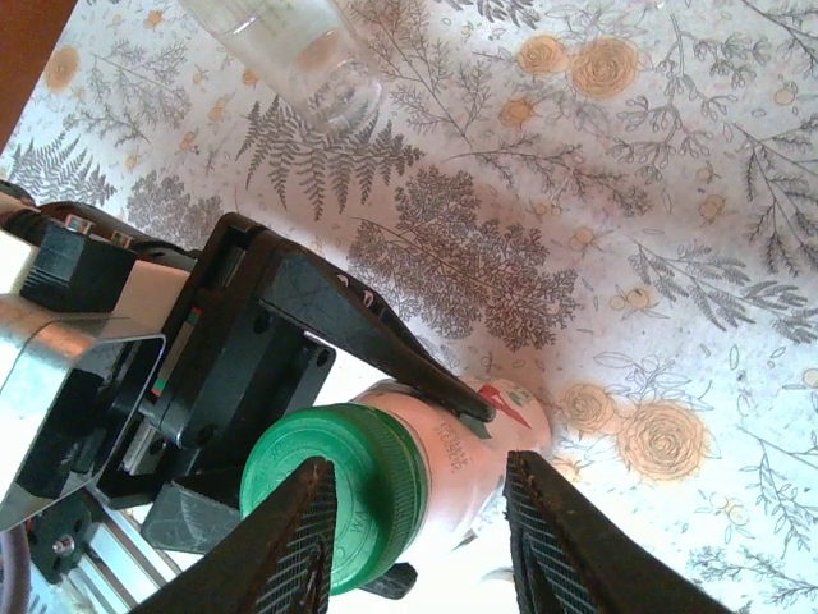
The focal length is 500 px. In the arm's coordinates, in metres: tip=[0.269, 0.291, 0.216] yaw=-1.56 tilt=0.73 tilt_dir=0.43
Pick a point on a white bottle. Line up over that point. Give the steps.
White bottle: pixel (418, 480)
Where the gripper would land: (478, 455)
Gap right in the picture ≈ -0.007 m
Gap up in the picture ≈ -0.003 m
Picture right, in the arm's axes = (cos(yaw), sin(yaw)) = (cos(-1.56), sin(-1.56)) = (0.011, -1.000)
Picture up, in the arm's axes = (-sin(yaw), cos(yaw)) = (1.000, 0.011)
Move = gap right × picture right + gap up × picture up = -0.007 × (0.011, -1.000) + (-0.003) × (1.000, 0.011) = (-0.003, 0.007) m
Goal = tip + move = (0.269, 0.291) + (-0.003, 0.007) = (0.266, 0.298) m
Length of the move = √((-0.003)² + 0.007²) = 0.008 m
Lined up before the move (within 0.02 m)? 0.008 < 0.02, so yes
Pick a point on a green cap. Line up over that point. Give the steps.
Green cap: pixel (381, 482)
Where the gripper would land: (478, 455)
Gap right in the picture ≈ -0.010 m
Gap up in the picture ≈ -0.003 m
Picture right, in the arm's axes = (cos(yaw), sin(yaw)) = (cos(-1.56), sin(-1.56)) = (0.011, -1.000)
Picture up, in the arm's axes = (-sin(yaw), cos(yaw)) = (1.000, 0.011)
Move = gap right × picture right + gap up × picture up = -0.010 × (0.011, -1.000) + (-0.003) × (1.000, 0.011) = (-0.003, 0.010) m
Goal = tip + move = (0.269, 0.291) + (-0.003, 0.010) = (0.266, 0.301) m
Length of the move = √((-0.003)² + 0.010²) = 0.010 m
Lined up before the move (within 0.02 m)? 0.010 < 0.02, so yes
